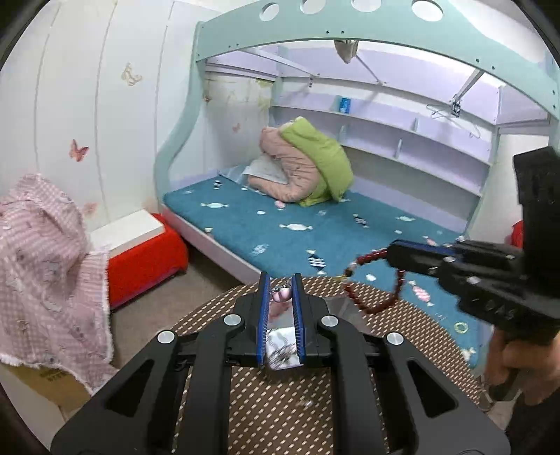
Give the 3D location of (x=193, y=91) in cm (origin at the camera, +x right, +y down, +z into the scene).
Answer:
(-58.1, -88.7, 114.3)

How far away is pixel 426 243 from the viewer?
1123 millimetres

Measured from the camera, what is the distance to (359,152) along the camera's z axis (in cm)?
155.9

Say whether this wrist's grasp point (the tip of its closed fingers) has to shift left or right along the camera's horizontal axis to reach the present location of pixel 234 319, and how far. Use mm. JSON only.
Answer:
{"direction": "left", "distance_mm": 18}

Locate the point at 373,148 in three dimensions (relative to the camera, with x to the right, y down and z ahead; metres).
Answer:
(0.707, -0.586, 1.455)

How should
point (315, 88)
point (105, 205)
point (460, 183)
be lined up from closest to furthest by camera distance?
point (105, 205) < point (460, 183) < point (315, 88)

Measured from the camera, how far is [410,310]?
0.362m

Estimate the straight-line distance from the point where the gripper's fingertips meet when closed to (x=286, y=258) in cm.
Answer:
80.4

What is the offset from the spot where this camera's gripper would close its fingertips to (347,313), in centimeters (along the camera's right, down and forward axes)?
(9.9, 9.6, 15.8)

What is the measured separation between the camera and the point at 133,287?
0.960 metres

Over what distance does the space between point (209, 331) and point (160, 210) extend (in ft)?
4.922

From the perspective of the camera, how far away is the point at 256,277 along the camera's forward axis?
90.2 centimetres

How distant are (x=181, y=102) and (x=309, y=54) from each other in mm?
1173

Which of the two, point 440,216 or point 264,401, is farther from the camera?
point 440,216

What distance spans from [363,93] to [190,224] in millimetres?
1565

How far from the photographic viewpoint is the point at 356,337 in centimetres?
6.8

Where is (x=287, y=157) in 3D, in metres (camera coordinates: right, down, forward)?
(0.048, -0.433, 1.326)

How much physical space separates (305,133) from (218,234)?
0.857m

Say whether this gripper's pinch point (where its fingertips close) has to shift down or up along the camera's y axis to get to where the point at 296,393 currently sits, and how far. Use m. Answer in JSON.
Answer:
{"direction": "down", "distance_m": 0.195}

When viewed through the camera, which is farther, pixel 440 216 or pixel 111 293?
pixel 440 216

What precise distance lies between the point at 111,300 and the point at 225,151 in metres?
1.360

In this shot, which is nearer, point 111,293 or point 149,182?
point 111,293

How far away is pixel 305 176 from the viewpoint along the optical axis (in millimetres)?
1299

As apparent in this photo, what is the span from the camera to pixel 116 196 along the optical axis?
1.027 m

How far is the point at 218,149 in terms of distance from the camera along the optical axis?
5.146ft

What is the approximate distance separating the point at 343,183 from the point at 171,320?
4.493 ft

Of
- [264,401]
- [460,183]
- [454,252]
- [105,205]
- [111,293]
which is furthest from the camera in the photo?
[460,183]
